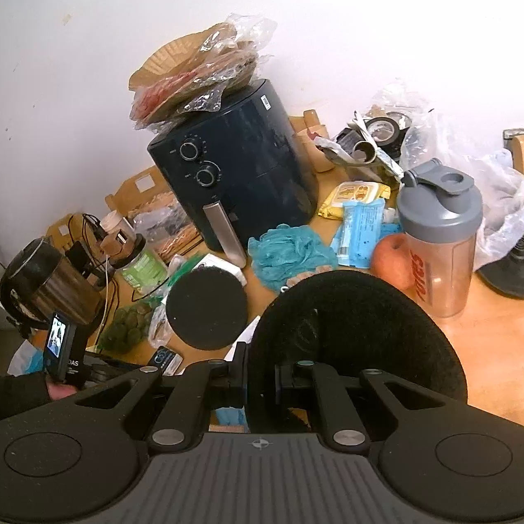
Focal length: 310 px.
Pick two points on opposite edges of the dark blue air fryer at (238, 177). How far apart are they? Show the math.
Real size: about 26.3 cm
Endpoints: (185, 210), (299, 141)
Size in pixels = sqrt((299 - 185)^2 + (210 - 141)^2) = 133 px
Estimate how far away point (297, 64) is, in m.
0.649
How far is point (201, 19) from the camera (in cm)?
59.8
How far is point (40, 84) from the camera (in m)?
0.758
